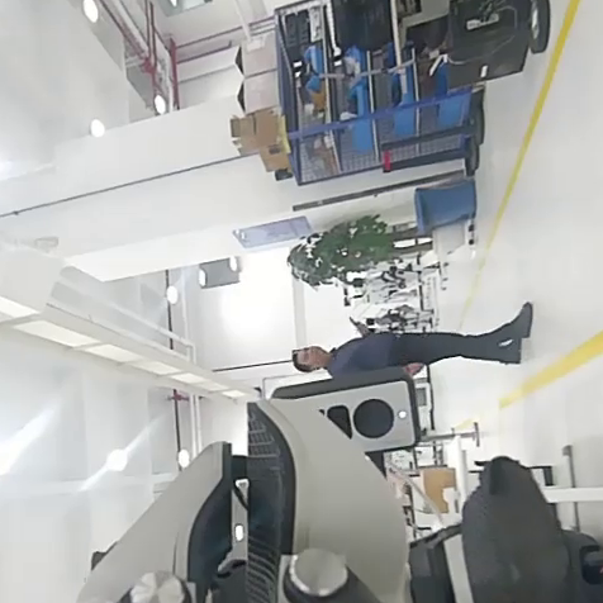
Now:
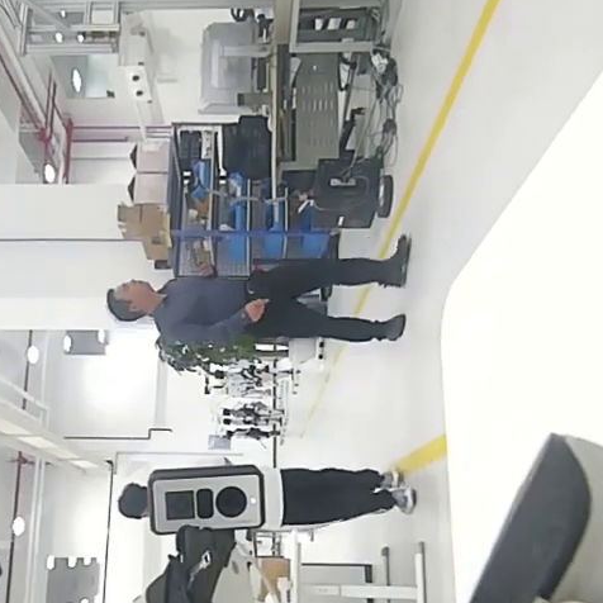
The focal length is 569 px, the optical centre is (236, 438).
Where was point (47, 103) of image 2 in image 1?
[147, 27]
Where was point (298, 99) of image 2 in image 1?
out of view
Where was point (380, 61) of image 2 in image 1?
out of view
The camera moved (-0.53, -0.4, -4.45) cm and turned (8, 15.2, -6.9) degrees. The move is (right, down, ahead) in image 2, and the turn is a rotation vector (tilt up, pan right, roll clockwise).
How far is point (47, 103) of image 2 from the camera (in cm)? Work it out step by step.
In image 1: (147, 27)
Lens distortion: small
Without the rotation = (147, 27) rotated by (-8, -15.2, 6.9) degrees = (44, 100)
Disparity in x = 44 − 47 = -3 px, too small to triangulate
Depth ≈ 587.7 cm
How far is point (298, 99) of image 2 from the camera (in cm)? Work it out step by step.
In image 1: out of view, so can't triangulate
Depth ≈ 386.2 cm
